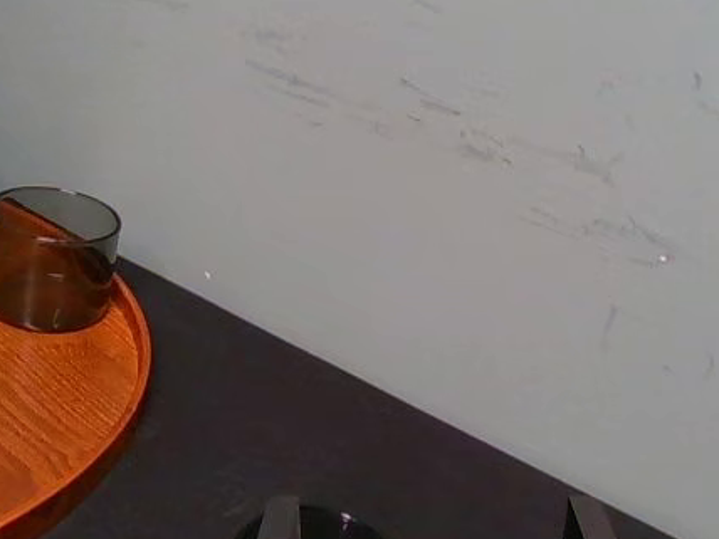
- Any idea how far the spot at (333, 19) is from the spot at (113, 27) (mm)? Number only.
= 155
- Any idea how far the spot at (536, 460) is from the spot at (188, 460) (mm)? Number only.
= 220
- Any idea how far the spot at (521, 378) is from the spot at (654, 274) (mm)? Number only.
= 103
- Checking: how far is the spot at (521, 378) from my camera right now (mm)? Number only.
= 407
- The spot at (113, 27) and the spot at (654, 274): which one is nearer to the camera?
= spot at (654, 274)
